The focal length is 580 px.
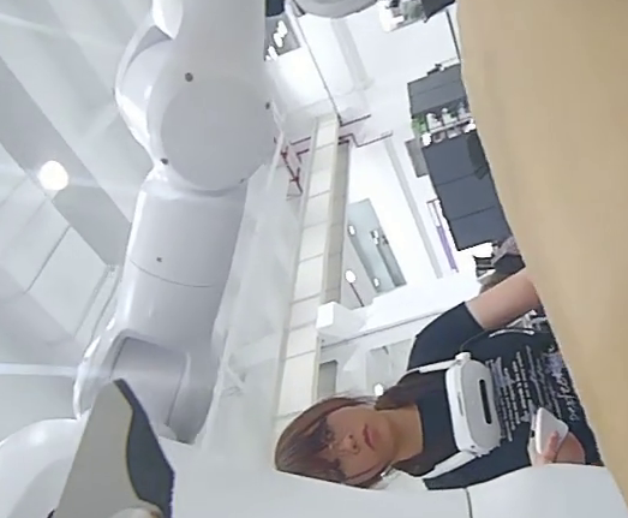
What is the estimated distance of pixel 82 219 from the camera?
5.537m

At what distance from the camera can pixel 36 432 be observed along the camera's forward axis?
0.463 metres

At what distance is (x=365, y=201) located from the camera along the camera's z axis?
7.428m

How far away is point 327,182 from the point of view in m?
7.372

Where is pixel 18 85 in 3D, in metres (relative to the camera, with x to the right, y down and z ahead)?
(-2.328, -1.336, 5.263)

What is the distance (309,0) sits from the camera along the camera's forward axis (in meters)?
2.855

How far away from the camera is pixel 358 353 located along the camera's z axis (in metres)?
6.877

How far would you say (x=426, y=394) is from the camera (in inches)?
39.82

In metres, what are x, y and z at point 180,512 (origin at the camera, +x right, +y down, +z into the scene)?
(-0.092, 0.169, 0.384)

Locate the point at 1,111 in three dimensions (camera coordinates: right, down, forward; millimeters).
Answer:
(-2426, -1119, 5181)

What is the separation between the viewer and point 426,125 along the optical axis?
6.133 metres

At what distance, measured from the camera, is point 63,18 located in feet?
18.860
